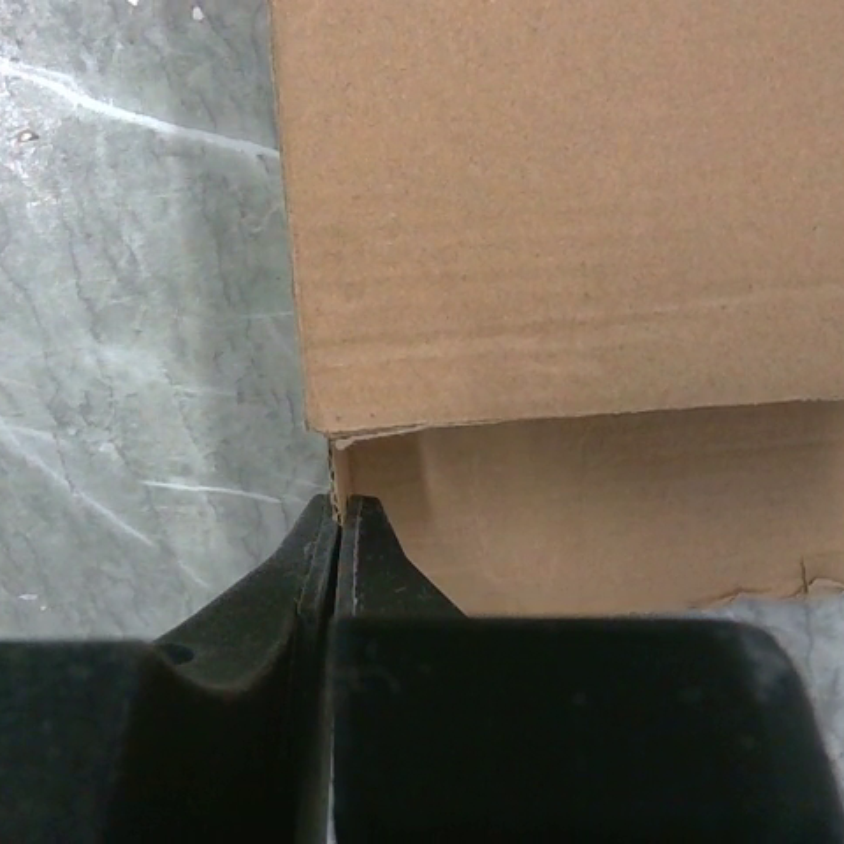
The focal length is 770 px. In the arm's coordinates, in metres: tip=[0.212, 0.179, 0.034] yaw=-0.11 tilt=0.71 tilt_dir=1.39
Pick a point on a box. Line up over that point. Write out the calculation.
Box: at (702, 236)
Going straight down, the gripper lands at: (346, 482)
Gap right in the picture ≈ 0.050 m
Gap up in the picture ≈ 0.051 m
Picture right, in the arm's axes = (cos(yaw), sin(yaw)) = (cos(-0.11), sin(-0.11)) = (0.994, -0.110)
Picture up, in the arm's axes = (-sin(yaw), cos(yaw)) = (0.110, 0.994)
Move = gap right × picture right + gap up × picture up = 0.050 × (0.994, -0.110) + 0.051 × (0.110, 0.994) = (0.055, 0.045) m
Target = tip + move = (0.212, 0.179) + (0.055, 0.045) = (0.267, 0.224) m
Length of the move = √(0.055² + 0.045²) = 0.071 m
Lined up before moving (within 0.02 m)? 0.071 ≥ 0.02, so no
